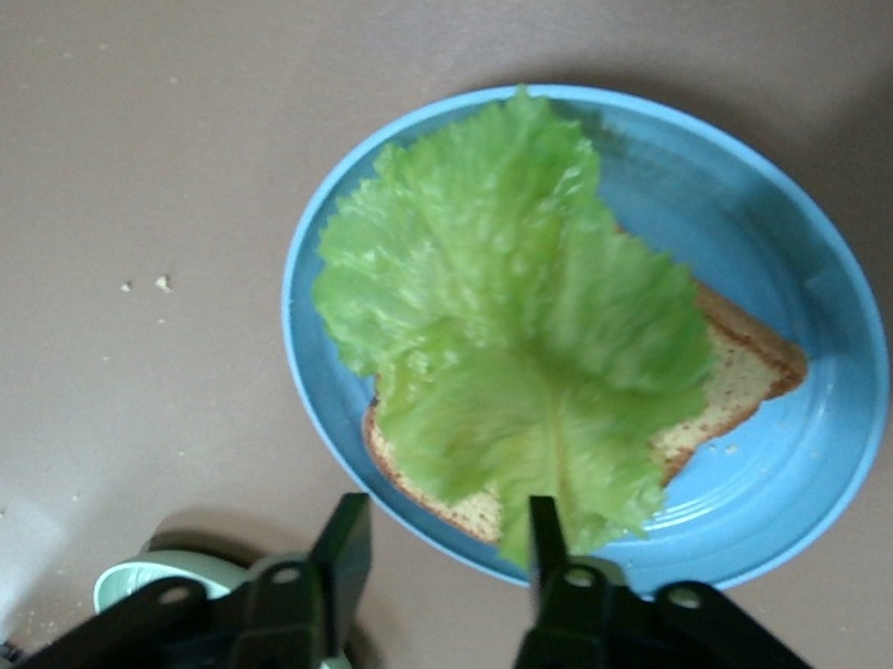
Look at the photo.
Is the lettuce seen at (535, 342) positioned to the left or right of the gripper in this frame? Right.
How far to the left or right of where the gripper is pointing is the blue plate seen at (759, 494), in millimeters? Right 103 mm.
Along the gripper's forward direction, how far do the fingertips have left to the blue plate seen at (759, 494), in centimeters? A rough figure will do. 4 cm.
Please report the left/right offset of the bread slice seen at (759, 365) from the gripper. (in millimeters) Right 90 mm.
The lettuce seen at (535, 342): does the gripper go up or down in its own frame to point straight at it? Up.
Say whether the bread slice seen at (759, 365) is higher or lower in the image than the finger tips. Higher.
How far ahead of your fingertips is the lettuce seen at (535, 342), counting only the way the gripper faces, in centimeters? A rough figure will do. 1 cm.
